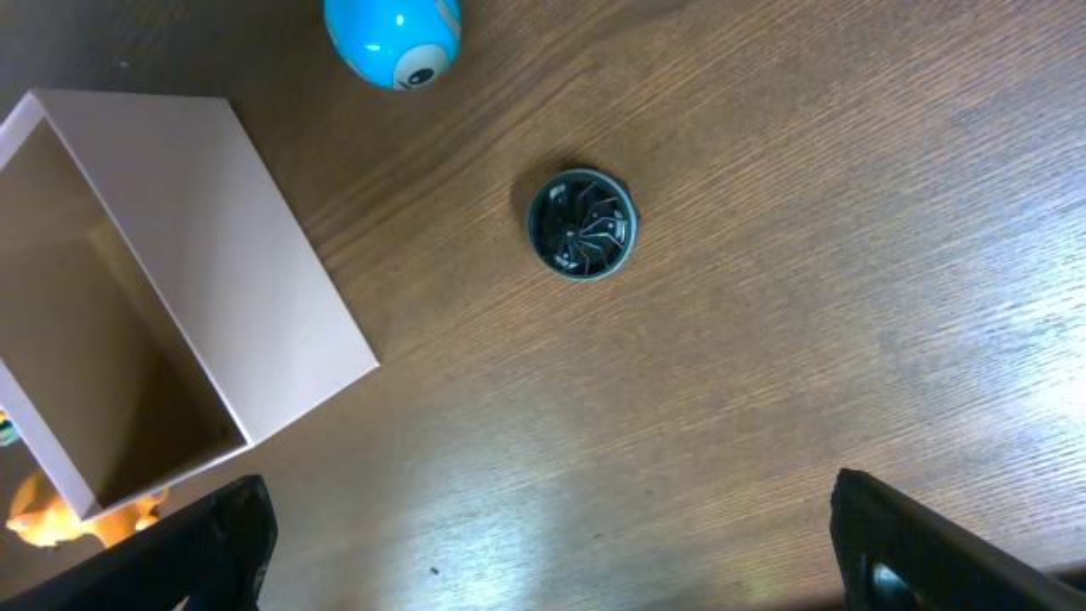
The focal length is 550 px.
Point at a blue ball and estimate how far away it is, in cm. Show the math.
Pixel: (394, 34)
Edge pixels: (335, 44), (459, 44)
Apparent size = 459 - 335 = 124 px
True size ≈ 5.4 cm
Distance from the camera = focal length × true size / apparent size = 550 × 5.4 / 124 = 24.0 cm
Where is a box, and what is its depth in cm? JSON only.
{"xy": [212, 265], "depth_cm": 27.8}
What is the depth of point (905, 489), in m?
0.266
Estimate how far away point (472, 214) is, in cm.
30.1
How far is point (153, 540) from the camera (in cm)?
7.0
